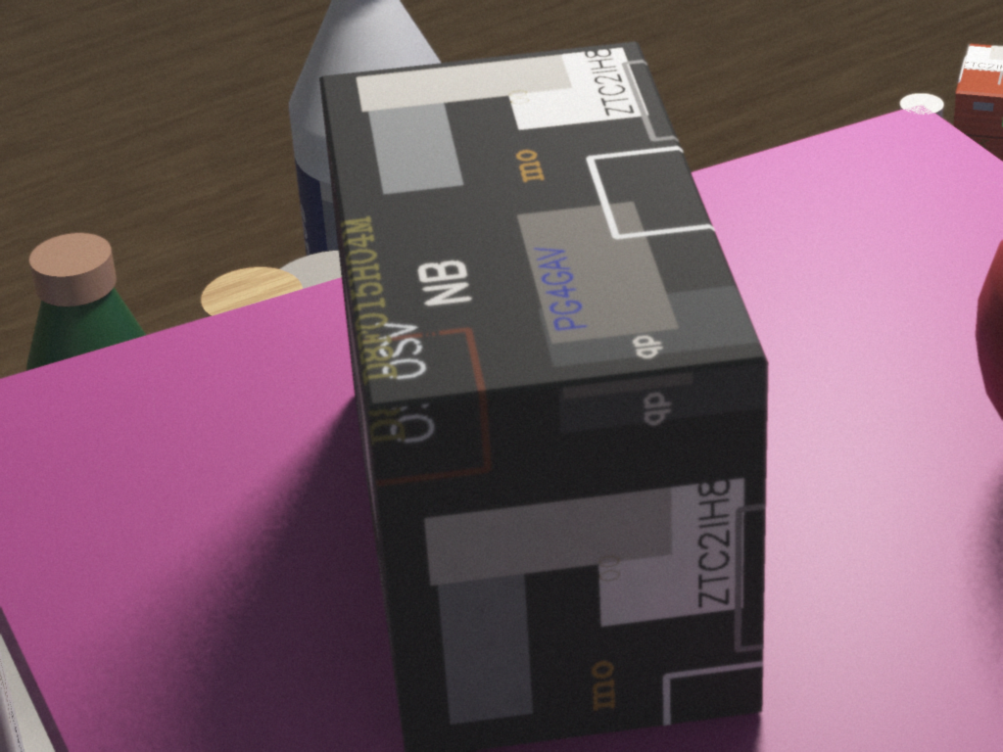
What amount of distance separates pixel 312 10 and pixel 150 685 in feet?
8.532

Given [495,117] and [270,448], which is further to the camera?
[270,448]

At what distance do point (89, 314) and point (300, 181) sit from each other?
13.1cm

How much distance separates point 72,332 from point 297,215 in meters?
1.701

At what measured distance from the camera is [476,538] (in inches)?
14.65

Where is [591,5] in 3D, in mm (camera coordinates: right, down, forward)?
(115, -475, 2926)

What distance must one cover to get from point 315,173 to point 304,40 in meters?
2.003

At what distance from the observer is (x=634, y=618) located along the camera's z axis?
15.22 inches

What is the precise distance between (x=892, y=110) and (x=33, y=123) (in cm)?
102.1

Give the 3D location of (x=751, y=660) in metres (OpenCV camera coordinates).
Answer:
(0.043, 0.049, 0.396)

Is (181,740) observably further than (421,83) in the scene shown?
No

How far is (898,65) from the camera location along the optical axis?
2.750 meters

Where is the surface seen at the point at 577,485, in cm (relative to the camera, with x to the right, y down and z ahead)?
(1.2, 1.8, 36.9)

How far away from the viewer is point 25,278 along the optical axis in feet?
8.066

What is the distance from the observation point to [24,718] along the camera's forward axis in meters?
0.854

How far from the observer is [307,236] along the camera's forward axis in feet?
3.125

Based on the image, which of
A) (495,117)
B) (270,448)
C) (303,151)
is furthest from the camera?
(303,151)

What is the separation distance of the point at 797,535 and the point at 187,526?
0.396ft

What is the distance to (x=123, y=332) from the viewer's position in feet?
2.800

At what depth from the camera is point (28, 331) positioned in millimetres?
2374

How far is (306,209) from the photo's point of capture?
0.942 metres

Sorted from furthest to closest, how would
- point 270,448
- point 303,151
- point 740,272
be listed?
point 303,151 → point 740,272 → point 270,448

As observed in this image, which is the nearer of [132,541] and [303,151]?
[132,541]
